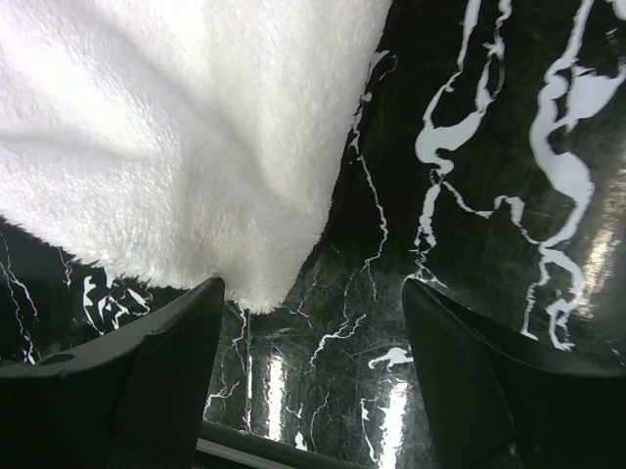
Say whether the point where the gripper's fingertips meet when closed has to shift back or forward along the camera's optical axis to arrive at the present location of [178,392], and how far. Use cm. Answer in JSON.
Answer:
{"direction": "back", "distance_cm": 4.8}

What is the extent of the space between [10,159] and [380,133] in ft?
0.517

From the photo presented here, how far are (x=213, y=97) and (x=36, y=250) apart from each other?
156mm

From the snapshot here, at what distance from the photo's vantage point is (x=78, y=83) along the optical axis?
6.06 inches

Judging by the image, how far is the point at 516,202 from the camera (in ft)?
0.477

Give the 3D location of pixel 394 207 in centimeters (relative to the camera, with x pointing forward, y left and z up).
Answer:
(15.9, -3.2, 1.3)

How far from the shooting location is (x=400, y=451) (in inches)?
7.92

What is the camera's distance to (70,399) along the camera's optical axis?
0.058 metres

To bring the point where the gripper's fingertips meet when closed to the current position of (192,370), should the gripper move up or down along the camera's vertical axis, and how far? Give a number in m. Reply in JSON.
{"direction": "down", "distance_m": 0.020}

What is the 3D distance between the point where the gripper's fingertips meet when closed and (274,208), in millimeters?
36

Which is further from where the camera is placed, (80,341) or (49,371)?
(80,341)

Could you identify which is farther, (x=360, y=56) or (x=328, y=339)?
(x=328, y=339)

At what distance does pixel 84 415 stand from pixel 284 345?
14.1cm

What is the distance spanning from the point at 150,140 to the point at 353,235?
0.094 metres

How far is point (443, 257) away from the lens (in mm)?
160

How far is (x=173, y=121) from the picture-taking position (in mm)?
153

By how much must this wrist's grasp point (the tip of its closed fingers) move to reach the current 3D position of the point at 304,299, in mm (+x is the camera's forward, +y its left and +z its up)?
(36, 4, -10)

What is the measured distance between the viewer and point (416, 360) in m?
0.134

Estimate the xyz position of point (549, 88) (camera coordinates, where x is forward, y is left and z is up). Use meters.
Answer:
(0.130, -0.080, 0.052)

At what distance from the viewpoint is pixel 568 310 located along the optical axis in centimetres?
15.4

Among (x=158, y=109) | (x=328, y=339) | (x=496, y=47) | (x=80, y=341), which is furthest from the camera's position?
(x=80, y=341)

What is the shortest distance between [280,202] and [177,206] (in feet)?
0.142

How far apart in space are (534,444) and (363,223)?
0.360ft

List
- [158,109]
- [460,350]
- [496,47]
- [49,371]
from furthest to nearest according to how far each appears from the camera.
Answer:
[158,109], [496,47], [460,350], [49,371]

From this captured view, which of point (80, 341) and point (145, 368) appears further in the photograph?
point (80, 341)

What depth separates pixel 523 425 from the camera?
65 millimetres

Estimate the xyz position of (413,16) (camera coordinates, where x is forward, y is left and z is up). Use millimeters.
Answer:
(134, -34, 79)
